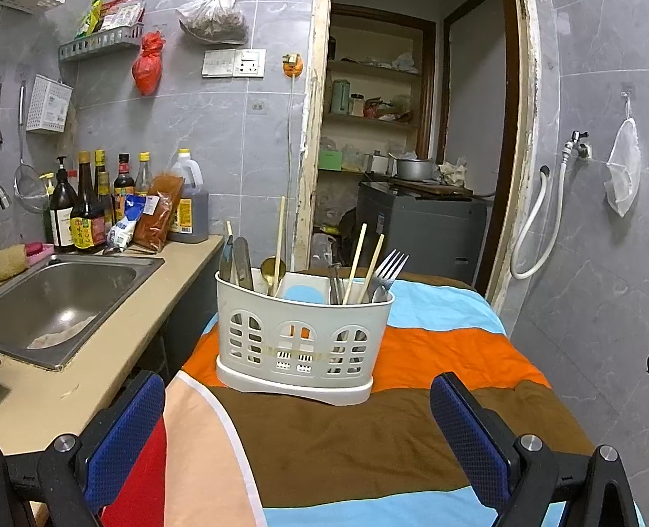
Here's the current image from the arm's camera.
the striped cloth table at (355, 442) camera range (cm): 28.5
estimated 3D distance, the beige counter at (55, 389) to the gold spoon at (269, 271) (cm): 30.4
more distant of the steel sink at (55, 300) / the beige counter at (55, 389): steel sink
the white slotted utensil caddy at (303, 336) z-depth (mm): 312
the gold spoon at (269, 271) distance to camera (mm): 358
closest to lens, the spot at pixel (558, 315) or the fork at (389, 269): fork at (389, 269)
